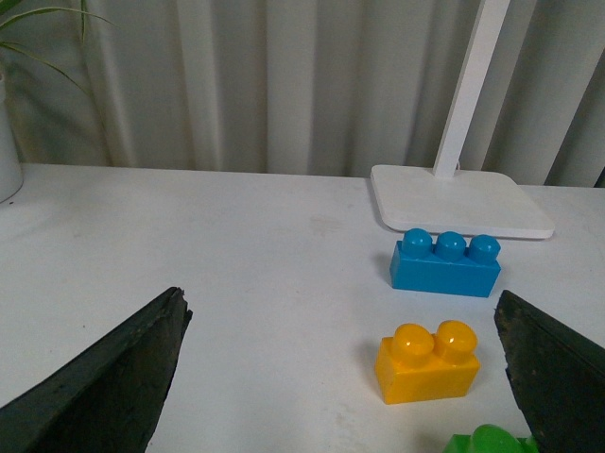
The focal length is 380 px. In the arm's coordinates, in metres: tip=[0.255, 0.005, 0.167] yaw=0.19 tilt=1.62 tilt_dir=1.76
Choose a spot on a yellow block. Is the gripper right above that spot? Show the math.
Yellow block: pixel (427, 362)
Going straight down, the gripper lands: below the picture
Error right in the picture ≈ 0.078 m
Error up in the picture ≈ 0.104 m
Picture right, in the arm's axes = (cos(yaw), sin(yaw)) = (cos(0.19), sin(0.19)) = (0.982, 0.189)
Picture up, in the arm's axes = (-sin(yaw), cos(yaw)) = (-0.189, 0.982)
Move = error right * picture right + error up * picture up = 0.078 * (0.982, 0.189) + 0.104 * (-0.189, 0.982) = (0.057, 0.117) m
New position = tip + move = (0.255, 0.005) + (0.057, 0.117) = (0.312, 0.122) m
Distance to move = sqrt(0.057^2 + 0.117^2) = 0.130 m
Lined up (within 0.02 m)? 0.130 >= 0.02, so no
